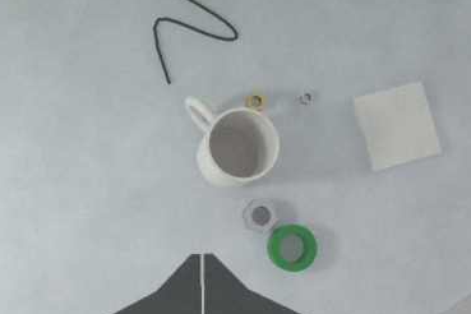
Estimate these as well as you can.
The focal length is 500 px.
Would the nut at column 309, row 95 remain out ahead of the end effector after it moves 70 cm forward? no
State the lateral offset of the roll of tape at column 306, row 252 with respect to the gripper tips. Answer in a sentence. The horizontal offset in the image from the tool tip to the roll of tape at column 306, row 252 is 11.3 cm right.
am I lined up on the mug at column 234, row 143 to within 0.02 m no
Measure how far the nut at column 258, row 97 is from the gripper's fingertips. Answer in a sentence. The nut at column 258, row 97 sits 40.2 cm from the gripper's fingertips.
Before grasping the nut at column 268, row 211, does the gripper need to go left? no
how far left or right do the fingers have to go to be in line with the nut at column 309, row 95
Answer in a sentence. With respect to the gripper tips, the lateral displacement of the nut at column 309, row 95 is 12.2 cm right.
